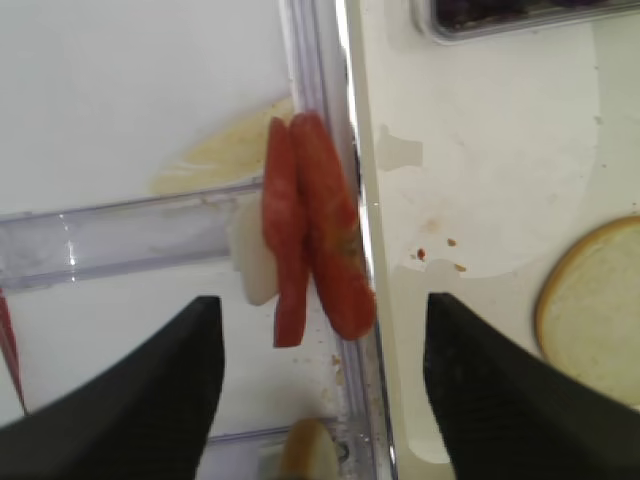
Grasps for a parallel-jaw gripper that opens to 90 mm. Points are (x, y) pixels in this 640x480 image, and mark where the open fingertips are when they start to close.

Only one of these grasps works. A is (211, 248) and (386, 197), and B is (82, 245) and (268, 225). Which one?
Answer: A

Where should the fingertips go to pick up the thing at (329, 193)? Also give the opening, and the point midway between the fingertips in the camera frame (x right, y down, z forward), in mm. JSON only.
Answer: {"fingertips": [[215, 246], [383, 207]], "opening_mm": 71, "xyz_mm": [-10, 4, 202]}

